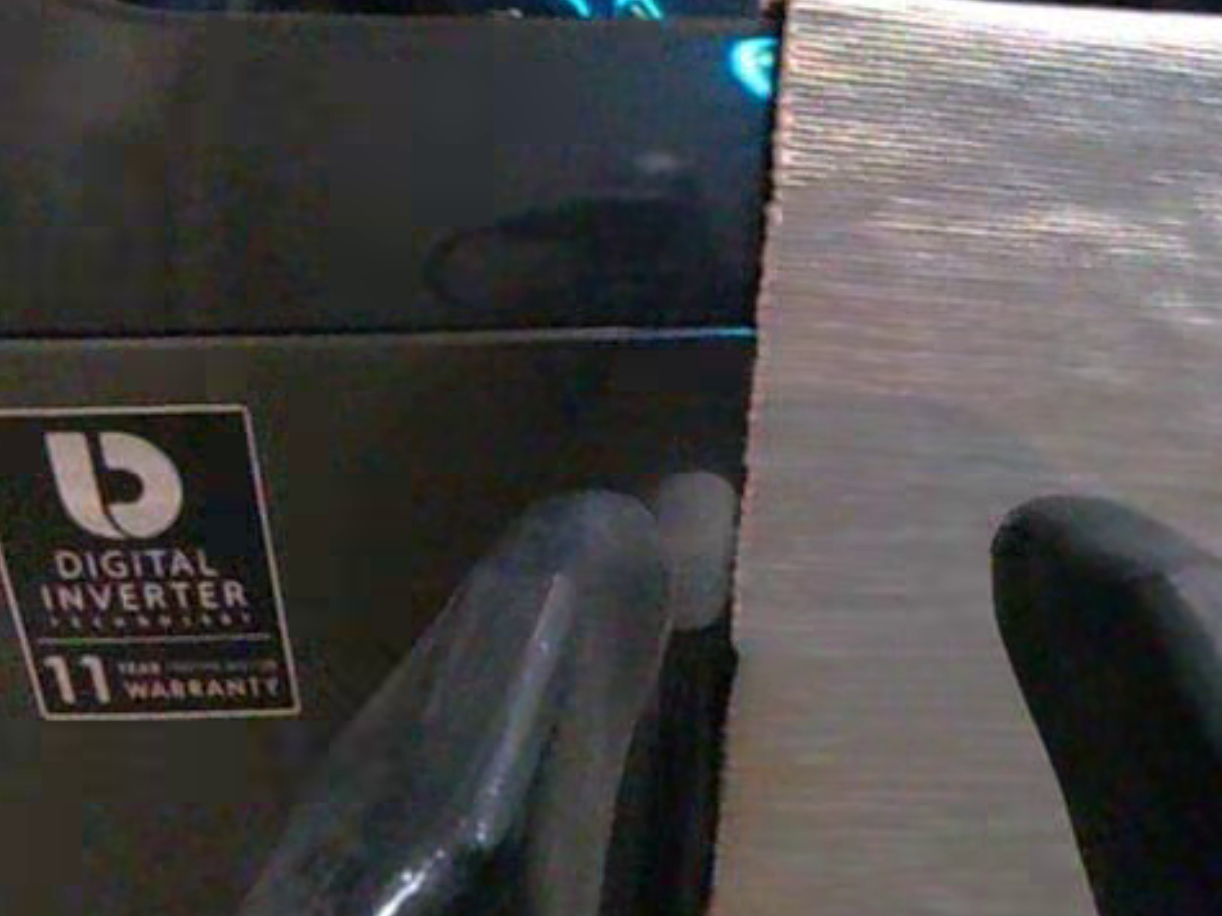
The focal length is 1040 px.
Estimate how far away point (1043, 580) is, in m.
0.091
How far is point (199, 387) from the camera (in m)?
0.182
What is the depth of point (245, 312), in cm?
17.9
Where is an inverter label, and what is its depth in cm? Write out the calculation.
Location: (127, 510)
Edge pixels: (4, 584), (268, 539)
Size in pixels = √((268 - 4)² + (584 - 539)²) = 268 px
Physical size ≈ 5.1 cm
Depth = focal length × physical size / size in pixels = 1040 × 5.1 / 268 = 19.8 cm
